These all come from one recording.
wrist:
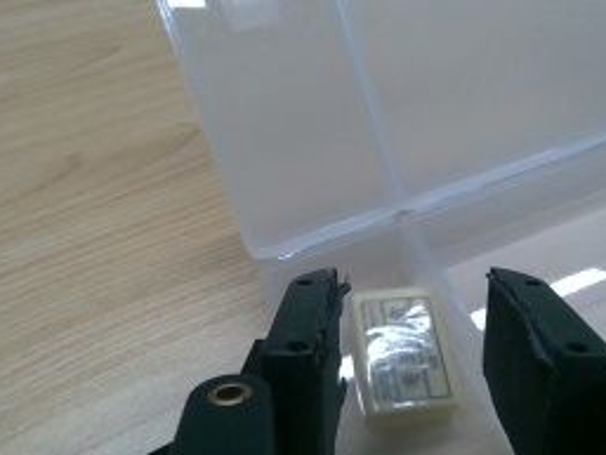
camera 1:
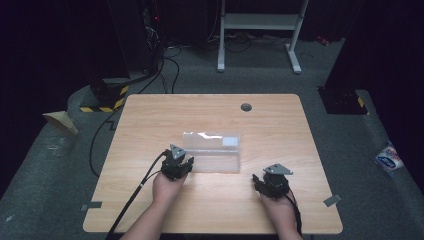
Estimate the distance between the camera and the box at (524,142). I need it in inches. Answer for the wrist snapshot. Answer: The camera's distance to the box at (524,142) comes out to 5.9 inches.
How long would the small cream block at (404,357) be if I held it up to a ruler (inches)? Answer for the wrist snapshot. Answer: Measured end to end, the small cream block at (404,357) is approximately 1.2 inches.
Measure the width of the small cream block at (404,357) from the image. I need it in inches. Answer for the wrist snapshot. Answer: The span of the small cream block at (404,357) from edge to edge is 0.8 inches.
